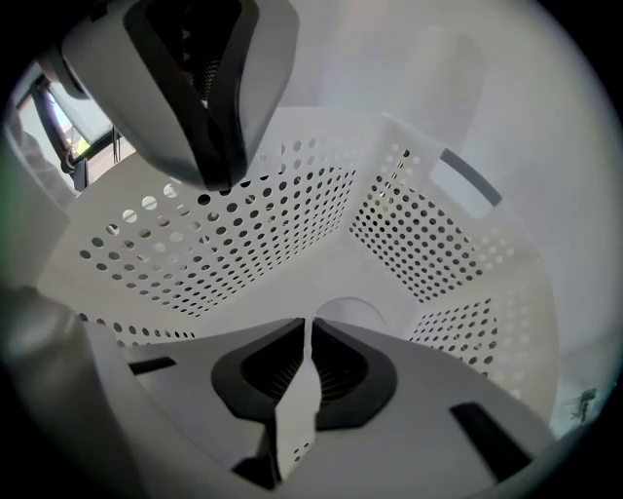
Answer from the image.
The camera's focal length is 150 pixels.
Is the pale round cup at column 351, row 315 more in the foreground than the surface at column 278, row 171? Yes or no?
No.
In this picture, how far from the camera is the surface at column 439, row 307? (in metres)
0.176 m, roughly.
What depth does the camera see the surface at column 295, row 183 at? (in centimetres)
I'd say 13.1 cm.
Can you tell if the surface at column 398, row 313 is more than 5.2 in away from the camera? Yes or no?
Yes.
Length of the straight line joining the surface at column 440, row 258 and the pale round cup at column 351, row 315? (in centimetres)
It's about 15.1 cm.
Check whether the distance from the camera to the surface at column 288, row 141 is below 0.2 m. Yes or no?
Yes.
